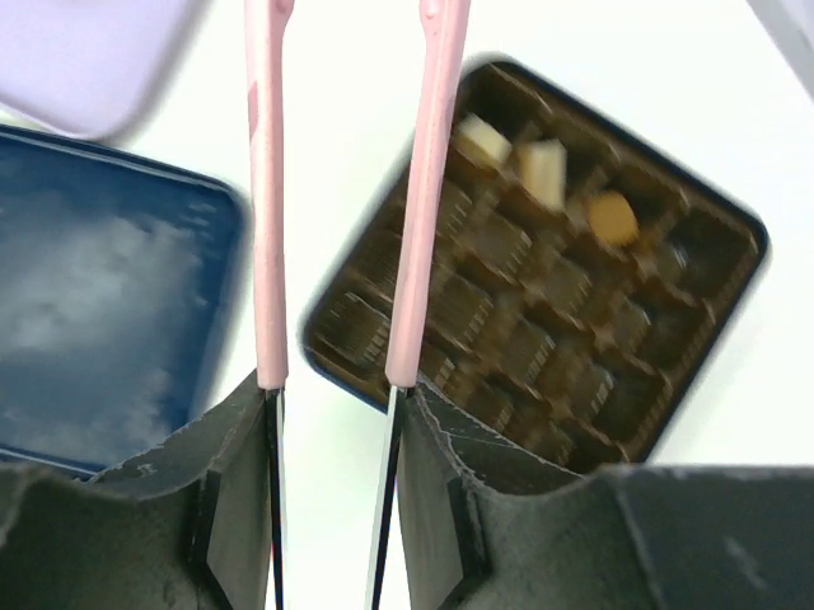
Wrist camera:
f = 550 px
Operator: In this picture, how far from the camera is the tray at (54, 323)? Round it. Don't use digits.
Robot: thirty-two centimetres
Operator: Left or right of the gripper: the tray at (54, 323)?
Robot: left
